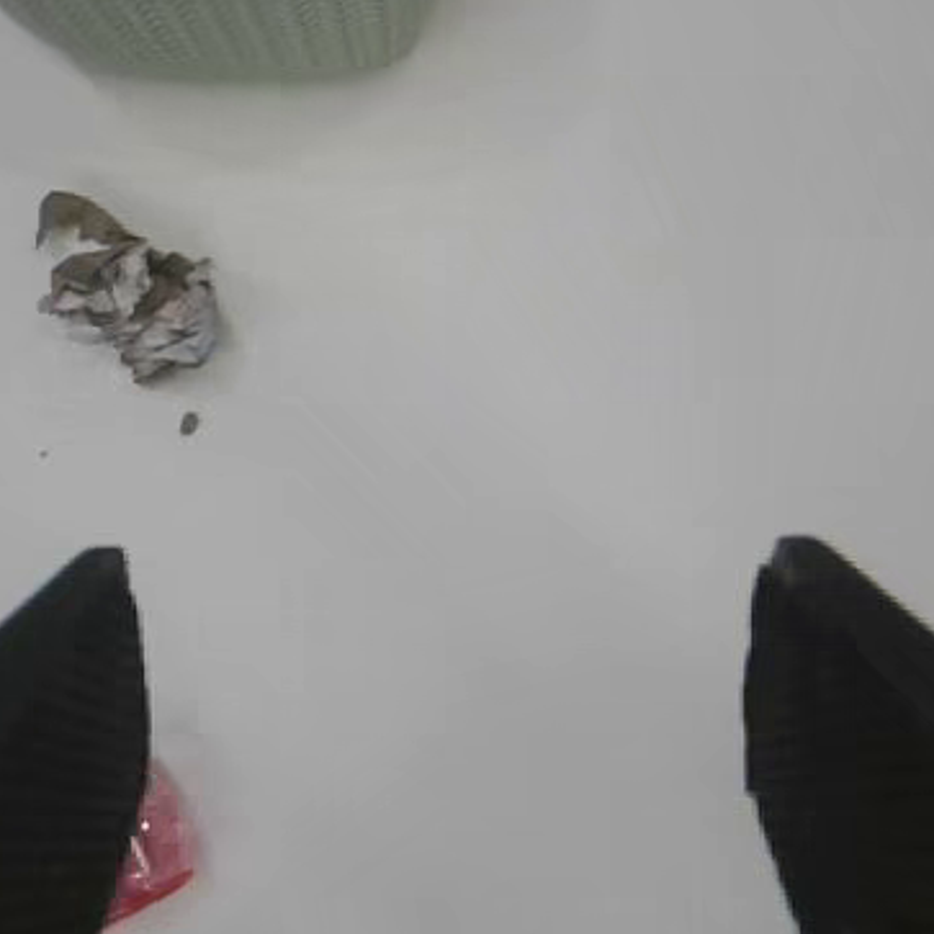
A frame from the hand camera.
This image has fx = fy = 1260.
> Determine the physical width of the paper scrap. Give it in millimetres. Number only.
32
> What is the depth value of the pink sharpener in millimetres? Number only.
321
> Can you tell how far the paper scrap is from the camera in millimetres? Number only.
368
